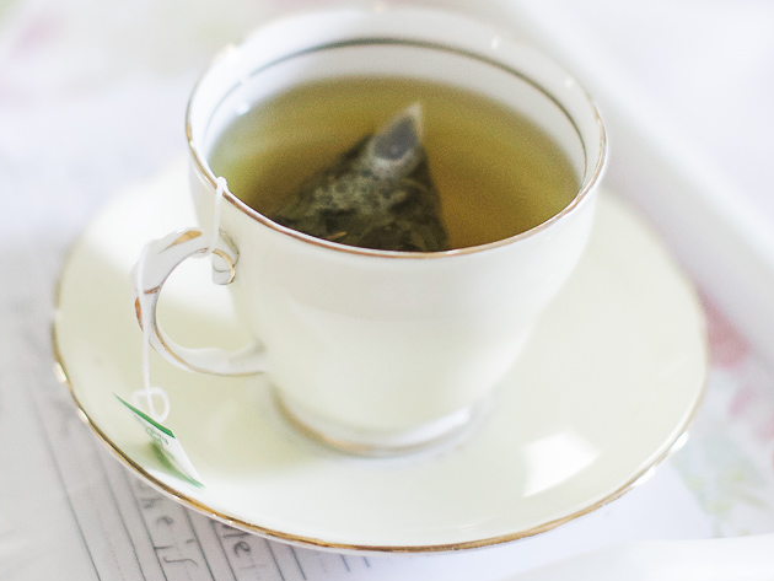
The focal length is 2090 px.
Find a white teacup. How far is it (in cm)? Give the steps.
Position in the image: (365, 299)
Edges: (313, 435), (446, 15)
Size in the image = √((446 - 313)² + (435 - 15)²) = 441 px
True size ≈ 9.2 cm
Distance = focal length × true size / size in the image = 2090 × 9.2 / 441 = 43.6 cm
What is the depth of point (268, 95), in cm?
45.8
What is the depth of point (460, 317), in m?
0.422
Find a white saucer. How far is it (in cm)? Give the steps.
Position in the image: (430, 501)
Edges: (65, 375), (695, 408)
Size in the image = √((695 - 65)² + (408 - 375)²) = 631 px
True size ≈ 13.9 cm
Distance = focal length × true size / size in the image = 2090 × 13.9 / 631 = 46.0 cm
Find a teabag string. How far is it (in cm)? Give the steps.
Position in the image: (145, 319)
Edges: (139, 405), (216, 177)
Size in the image = √((216 - 139)² + (405 - 177)²) = 241 px
True size ≈ 5.3 cm
Distance = focal length × true size / size in the image = 2090 × 5.3 / 241 = 46.0 cm
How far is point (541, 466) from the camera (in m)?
0.450
